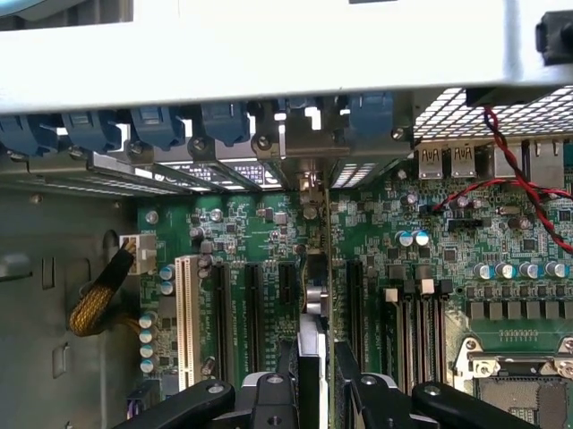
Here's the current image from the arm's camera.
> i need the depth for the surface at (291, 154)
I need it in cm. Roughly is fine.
Approximately 11 centimetres
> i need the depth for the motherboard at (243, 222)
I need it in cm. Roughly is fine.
Approximately 22 centimetres
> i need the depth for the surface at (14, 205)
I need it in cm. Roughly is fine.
Approximately 14 centimetres
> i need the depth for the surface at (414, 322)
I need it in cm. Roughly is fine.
Approximately 21 centimetres
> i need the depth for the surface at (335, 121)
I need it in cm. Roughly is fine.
Approximately 11 centimetres
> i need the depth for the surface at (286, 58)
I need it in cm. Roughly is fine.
Approximately 7 centimetres
